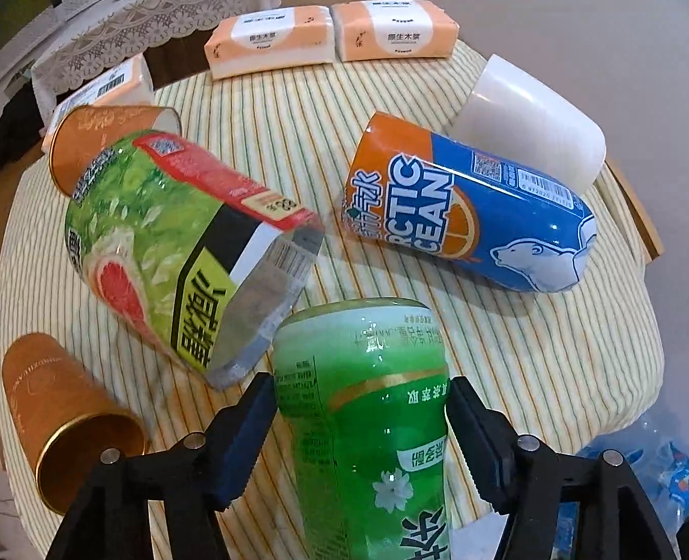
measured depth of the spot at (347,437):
3.3 inches
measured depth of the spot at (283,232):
3.7 inches
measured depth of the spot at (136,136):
4.0 inches
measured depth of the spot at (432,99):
9.0 inches
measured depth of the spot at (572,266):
4.7 inches
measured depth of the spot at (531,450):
2.5 inches
